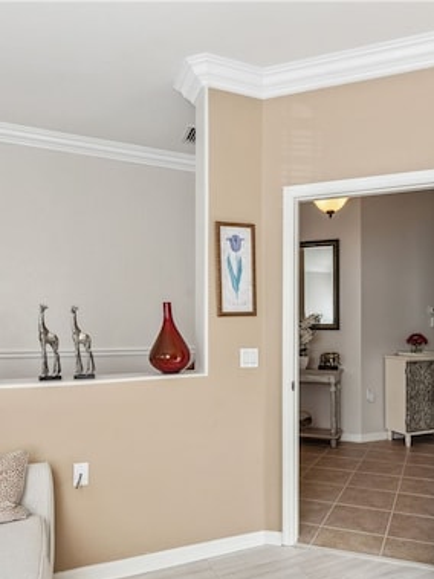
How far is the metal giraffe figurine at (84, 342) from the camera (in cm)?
241.8
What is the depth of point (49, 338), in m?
2.375
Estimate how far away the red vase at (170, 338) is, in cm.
257.0
